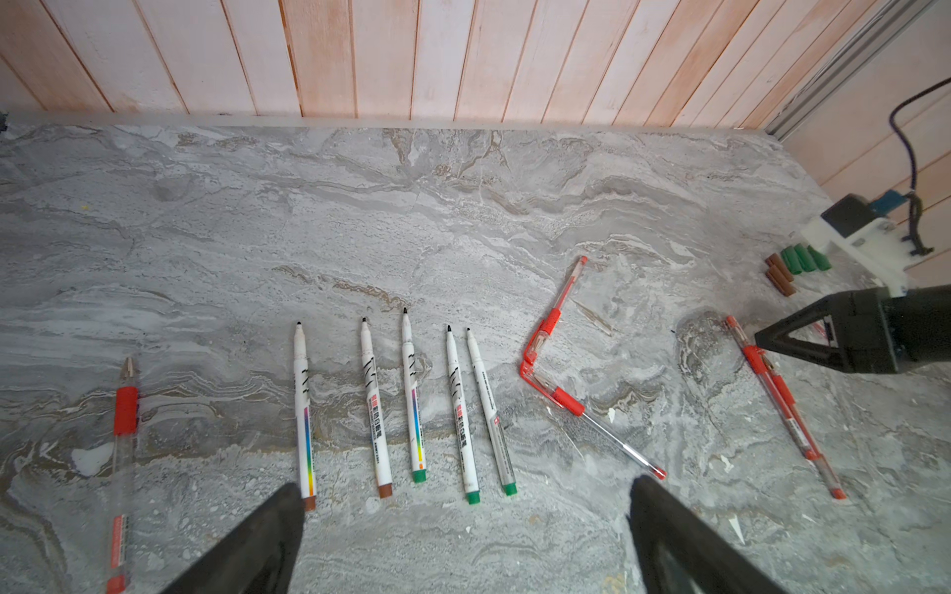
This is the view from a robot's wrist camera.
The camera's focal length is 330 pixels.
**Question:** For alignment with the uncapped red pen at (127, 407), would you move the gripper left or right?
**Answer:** left

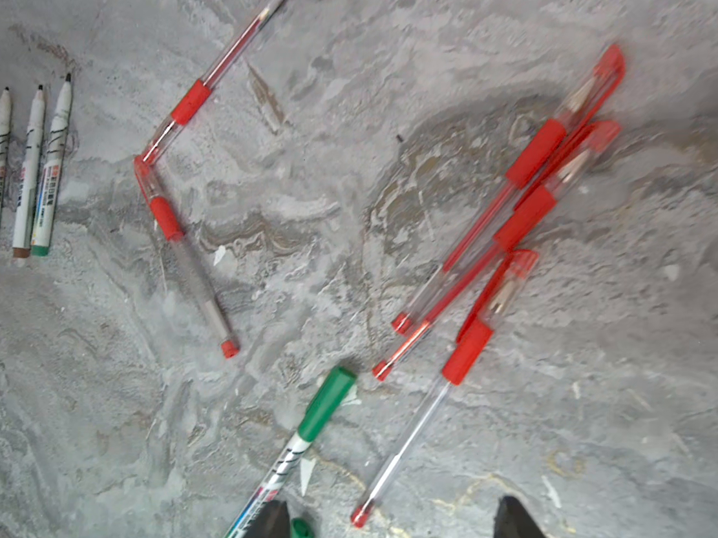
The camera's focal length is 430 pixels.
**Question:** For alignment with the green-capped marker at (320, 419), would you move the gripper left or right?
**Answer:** left

